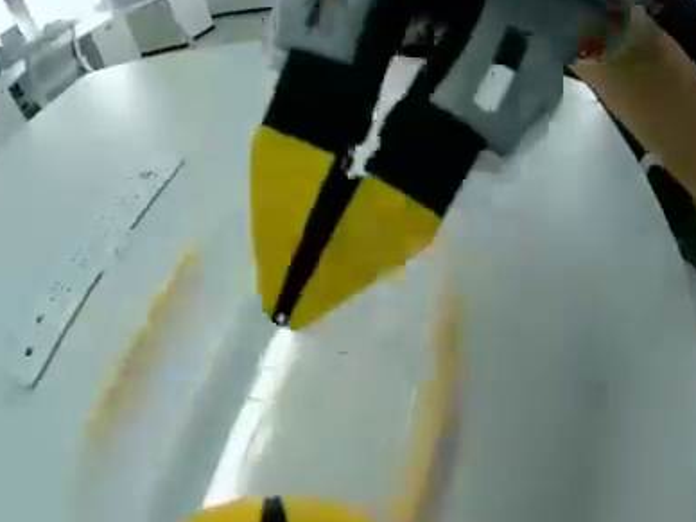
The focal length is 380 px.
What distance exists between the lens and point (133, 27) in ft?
10.62

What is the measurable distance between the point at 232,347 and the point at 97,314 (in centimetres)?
12.8

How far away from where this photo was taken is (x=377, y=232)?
0.09 m

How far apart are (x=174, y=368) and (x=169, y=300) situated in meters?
0.06

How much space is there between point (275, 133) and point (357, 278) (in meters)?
0.04

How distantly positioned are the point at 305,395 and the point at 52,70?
2744mm

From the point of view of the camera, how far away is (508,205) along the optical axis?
32.3 cm

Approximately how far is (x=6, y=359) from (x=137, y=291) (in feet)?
0.50

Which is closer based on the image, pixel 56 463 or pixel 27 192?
pixel 56 463

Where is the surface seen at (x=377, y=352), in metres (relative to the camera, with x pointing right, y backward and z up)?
(0.019, -0.233, -0.057)

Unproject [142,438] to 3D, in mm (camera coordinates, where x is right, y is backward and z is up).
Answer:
(-127, -193, -111)

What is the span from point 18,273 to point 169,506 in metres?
0.32

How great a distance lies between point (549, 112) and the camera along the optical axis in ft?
0.27

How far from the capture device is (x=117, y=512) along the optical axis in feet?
0.52

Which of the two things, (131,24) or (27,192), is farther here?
(131,24)

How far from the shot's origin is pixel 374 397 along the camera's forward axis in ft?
0.70

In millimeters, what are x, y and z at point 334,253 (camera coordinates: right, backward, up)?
(-3, -90, 2)

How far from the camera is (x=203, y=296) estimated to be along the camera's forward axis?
0.867 ft

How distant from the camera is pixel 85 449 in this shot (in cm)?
18.4

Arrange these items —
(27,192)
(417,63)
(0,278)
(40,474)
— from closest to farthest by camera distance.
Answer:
(40,474)
(0,278)
(27,192)
(417,63)

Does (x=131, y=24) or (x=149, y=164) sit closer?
(x=149, y=164)

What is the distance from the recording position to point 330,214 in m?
0.10

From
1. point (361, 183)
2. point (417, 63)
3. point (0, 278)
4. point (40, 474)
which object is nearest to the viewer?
point (361, 183)
